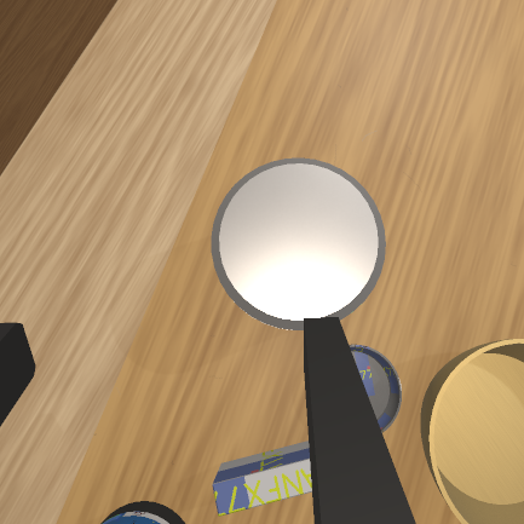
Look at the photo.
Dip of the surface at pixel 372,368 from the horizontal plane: 1°
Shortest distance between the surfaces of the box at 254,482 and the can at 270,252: 6.7 centimeters
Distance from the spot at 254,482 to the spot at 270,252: 13.2 centimeters
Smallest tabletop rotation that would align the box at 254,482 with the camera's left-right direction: 13°
